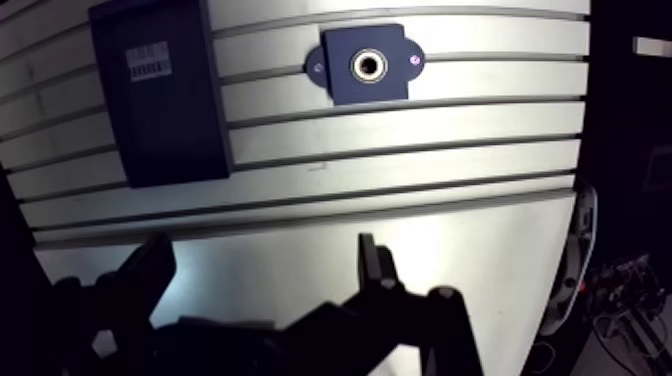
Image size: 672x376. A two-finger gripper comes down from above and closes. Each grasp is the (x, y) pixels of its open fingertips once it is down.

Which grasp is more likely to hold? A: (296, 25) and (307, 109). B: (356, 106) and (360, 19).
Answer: B

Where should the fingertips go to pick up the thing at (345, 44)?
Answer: [[350, 19], [359, 105]]

